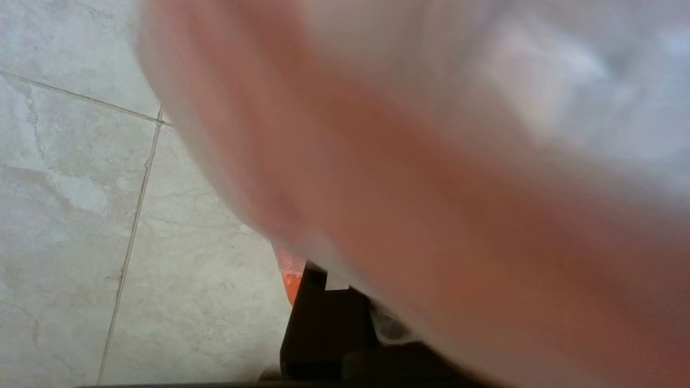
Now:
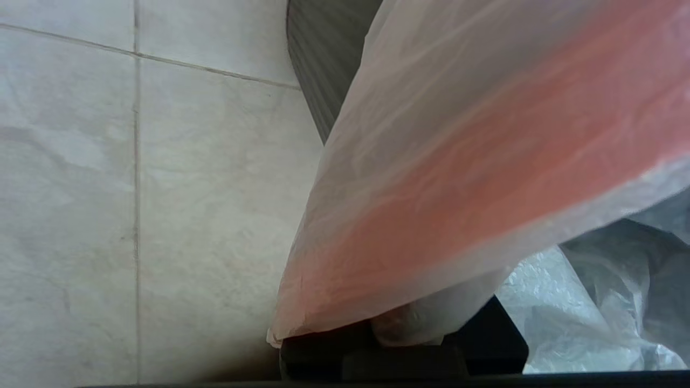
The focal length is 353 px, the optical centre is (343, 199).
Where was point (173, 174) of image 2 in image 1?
[170, 225]
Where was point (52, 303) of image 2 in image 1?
[21, 332]
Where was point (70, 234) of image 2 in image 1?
[57, 269]
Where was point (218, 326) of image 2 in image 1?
[184, 369]
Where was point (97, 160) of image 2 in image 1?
[100, 205]
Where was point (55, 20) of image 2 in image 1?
[93, 86]
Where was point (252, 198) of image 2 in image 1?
[240, 254]
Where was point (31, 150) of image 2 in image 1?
[40, 191]
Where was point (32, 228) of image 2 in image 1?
[21, 260]
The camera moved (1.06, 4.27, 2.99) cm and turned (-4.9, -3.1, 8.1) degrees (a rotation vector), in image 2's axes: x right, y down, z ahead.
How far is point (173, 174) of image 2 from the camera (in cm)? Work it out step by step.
Match in image 1: (170, 225)
Lens distortion: small
Corrected for the turn = (170, 225) rotated by (4.9, 3.1, -8.1) degrees = (197, 217)
Disparity in y = 217 - 174 = 43 px
Pixels from centre = 217 - 199 = 18 px
Depth = (focal length * move down - pixels from centre * move ahead) / disparity = (353 * 4.27 - 18 * 2.99) / 43 = (1507.31 - 53.82) / 43 = 1453.49 / 43 = 33.8 cm
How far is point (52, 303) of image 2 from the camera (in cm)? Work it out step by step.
Match in image 1: (21, 332)
Lens distortion: small
Corrected for the turn = (21, 332) rotated by (4.9, 3.1, -8.1) degrees = (82, 333)
Disparity in x = 82 - 52 = 30 px
Pixels from centre = 82 - 343 = -261 px
Depth = (focal length * move right - pixels from centre * move ahead) / disparity = (353 * 1.06 - (-261) * 2.99) / 30 = (374.18 - (-780.39)) / 30 = 1154.57 / 30 = 38.5 cm
